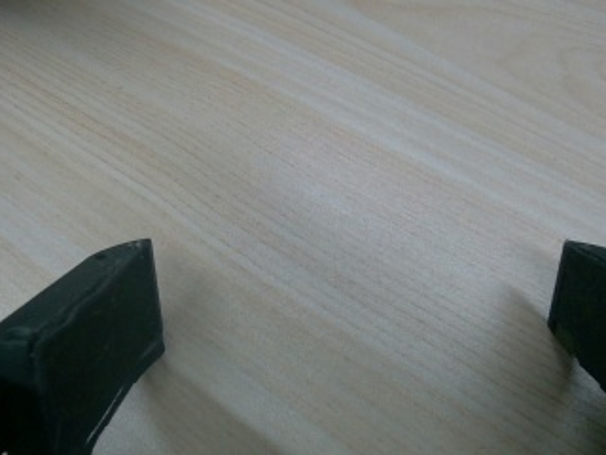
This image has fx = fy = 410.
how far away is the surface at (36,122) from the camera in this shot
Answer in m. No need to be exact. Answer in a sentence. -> The distance from the camera to the surface at (36,122) is 0.13 m.
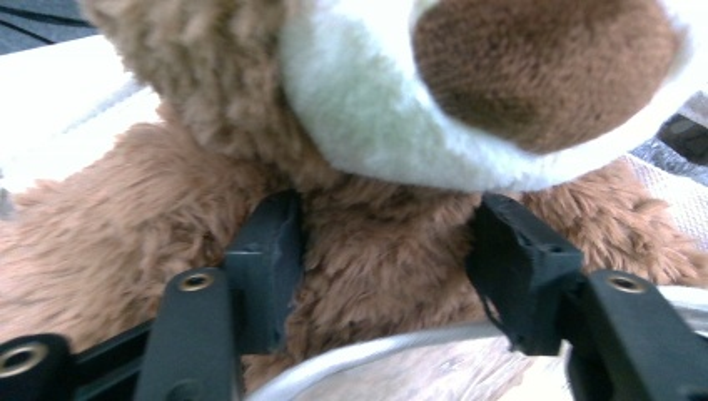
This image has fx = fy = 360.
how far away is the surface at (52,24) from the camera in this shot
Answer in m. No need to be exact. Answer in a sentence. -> The distance from the camera to the surface at (52,24) is 1.11 m.
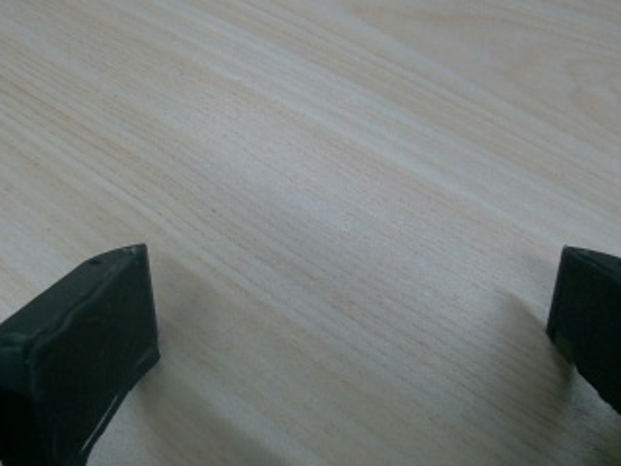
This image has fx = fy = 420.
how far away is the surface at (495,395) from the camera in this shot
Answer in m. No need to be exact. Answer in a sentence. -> The distance from the camera to the surface at (495,395) is 0.09 m.
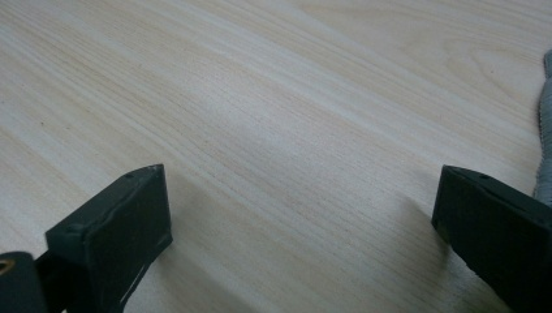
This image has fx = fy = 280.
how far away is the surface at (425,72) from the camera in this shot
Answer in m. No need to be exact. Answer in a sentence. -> The distance from the camera to the surface at (425,72) is 0.13 m.
